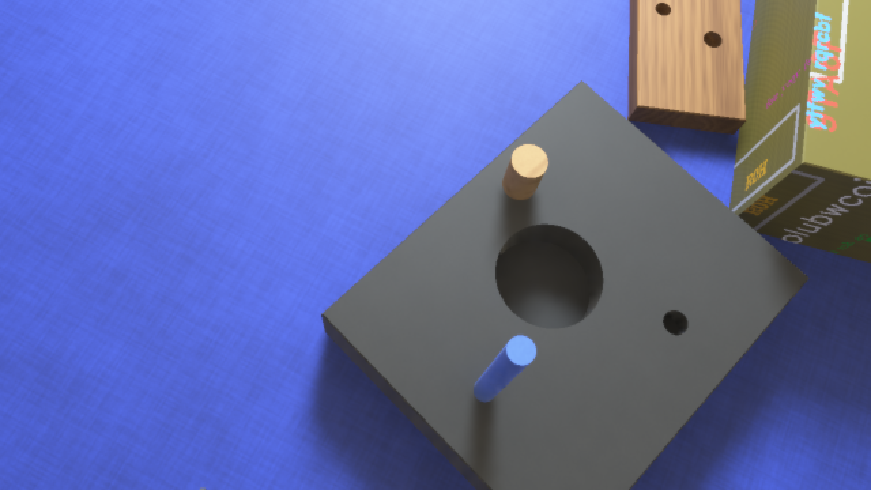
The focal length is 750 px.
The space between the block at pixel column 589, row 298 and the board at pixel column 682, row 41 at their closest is 0.6 inches.
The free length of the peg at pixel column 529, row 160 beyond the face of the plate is 0.7 inches.
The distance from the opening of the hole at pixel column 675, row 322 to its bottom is 0.3 inches.
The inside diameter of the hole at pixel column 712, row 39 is 0.3 inches.
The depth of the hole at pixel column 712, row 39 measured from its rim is 0.2 inches.
